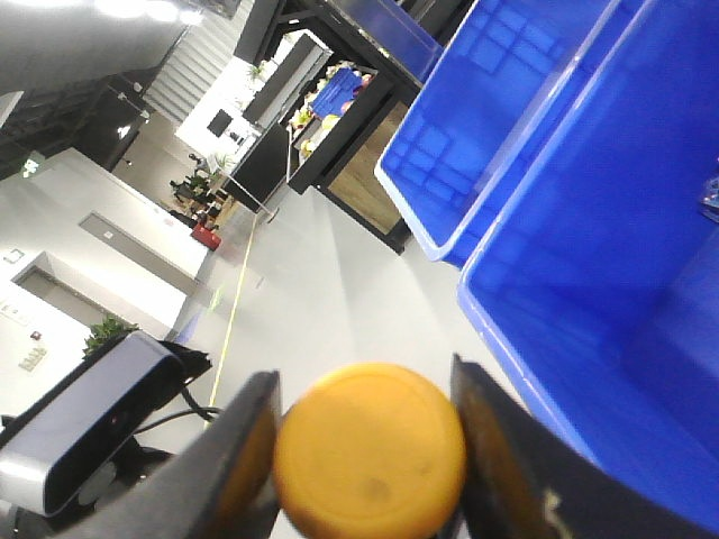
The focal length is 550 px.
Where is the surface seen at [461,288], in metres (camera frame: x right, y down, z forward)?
(0.080, 0.024, 0.424)

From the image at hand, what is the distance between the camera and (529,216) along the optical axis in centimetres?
42.7

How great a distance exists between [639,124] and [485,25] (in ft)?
1.444

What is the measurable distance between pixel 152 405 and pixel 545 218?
1.042ft

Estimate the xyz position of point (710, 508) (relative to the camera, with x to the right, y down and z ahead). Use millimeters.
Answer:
(174, 123, 272)

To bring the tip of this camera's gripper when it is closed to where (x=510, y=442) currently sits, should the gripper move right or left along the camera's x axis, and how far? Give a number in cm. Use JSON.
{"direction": "right", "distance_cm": 2.0}

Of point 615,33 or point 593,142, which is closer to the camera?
point 593,142

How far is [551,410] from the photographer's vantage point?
28.3cm

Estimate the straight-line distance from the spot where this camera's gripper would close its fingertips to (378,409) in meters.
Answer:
0.008

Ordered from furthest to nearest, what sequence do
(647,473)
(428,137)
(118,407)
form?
(428,137) → (647,473) → (118,407)

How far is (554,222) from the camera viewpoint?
43.1 centimetres

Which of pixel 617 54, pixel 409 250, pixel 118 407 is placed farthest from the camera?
pixel 409 250

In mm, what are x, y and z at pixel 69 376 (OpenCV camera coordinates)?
(-116, 49, 226)

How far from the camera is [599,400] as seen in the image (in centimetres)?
33.4

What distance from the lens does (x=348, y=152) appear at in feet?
8.772

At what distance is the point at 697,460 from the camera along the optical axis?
33.6 centimetres

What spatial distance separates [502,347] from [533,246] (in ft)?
0.417

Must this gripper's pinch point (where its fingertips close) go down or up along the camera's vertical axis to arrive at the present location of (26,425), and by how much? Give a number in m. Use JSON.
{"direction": "down", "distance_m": 0.031}

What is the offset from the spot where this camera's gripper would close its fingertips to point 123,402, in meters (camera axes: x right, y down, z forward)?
(-0.094, 0.025, 0.102)

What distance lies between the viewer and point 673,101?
41.0cm

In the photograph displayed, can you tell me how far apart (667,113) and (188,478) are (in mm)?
442

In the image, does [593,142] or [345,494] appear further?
[593,142]

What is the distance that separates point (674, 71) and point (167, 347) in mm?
390

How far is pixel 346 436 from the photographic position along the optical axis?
0.106 metres

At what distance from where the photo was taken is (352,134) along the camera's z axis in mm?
2642

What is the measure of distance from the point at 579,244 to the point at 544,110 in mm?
112

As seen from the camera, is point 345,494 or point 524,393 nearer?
point 345,494
